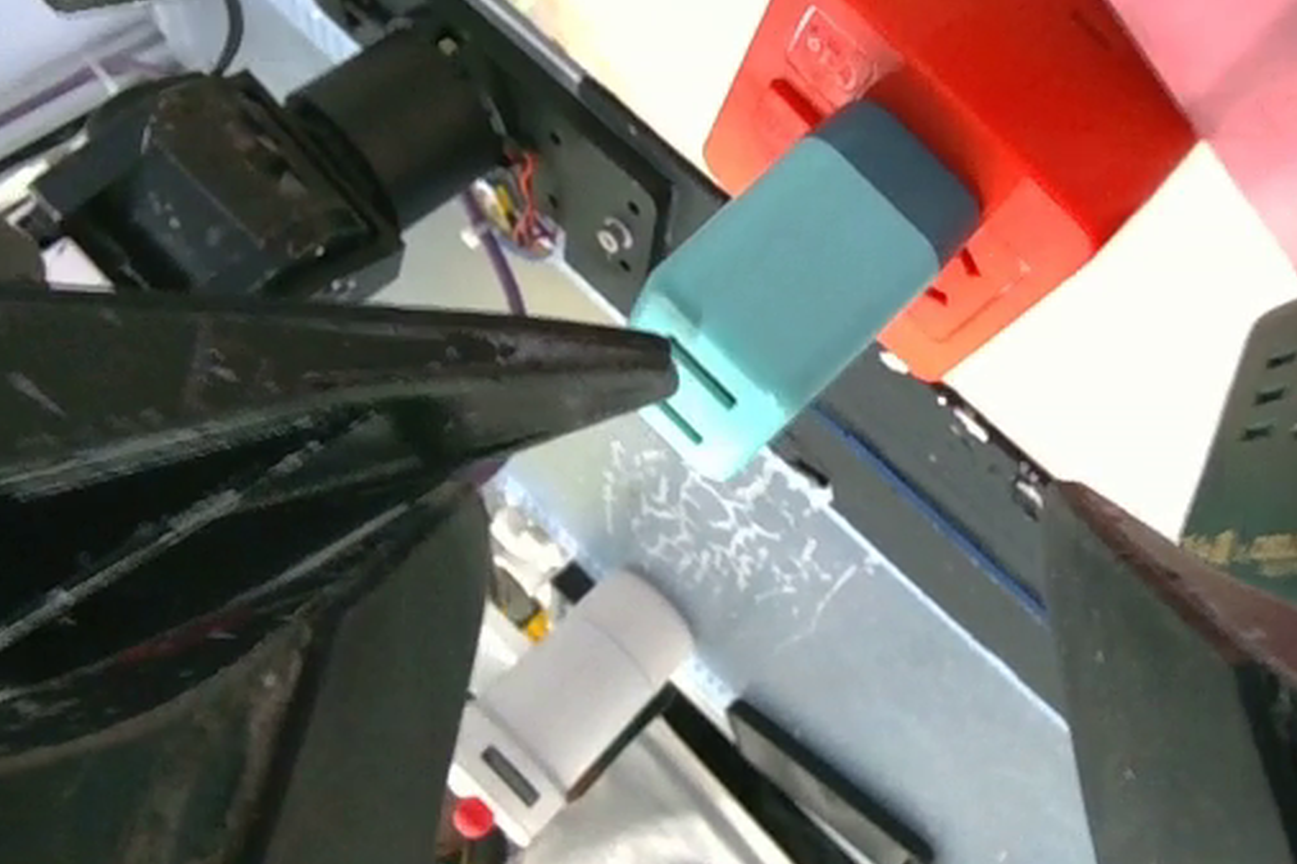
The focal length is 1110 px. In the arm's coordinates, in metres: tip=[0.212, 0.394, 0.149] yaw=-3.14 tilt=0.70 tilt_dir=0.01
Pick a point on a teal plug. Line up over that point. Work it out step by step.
Teal plug: at (785, 301)
Where the gripper would land: (962, 305)
Error right in the image ≈ -0.007 m
Error up in the image ≈ 0.024 m
Image right, in the arm's axes = (cos(yaw), sin(yaw)) = (cos(-3.14), sin(-3.14)) = (-1.000, -0.002)
Image up, in the arm's axes = (-sin(yaw), cos(yaw)) = (0.002, -1.000)
Move = error right × image right + error up × image up = -0.007 × (-1.000, -0.002) + 0.024 × (0.002, -1.000) = (0.007, -0.024) m
New position = tip + move = (0.212, 0.394) + (0.007, -0.024) = (0.219, 0.370) m
Length of the move = √(0.007² + (-0.024)²) = 0.025 m
Lined up before the move (within 0.02 m)? 0.025 ≥ 0.02, so no
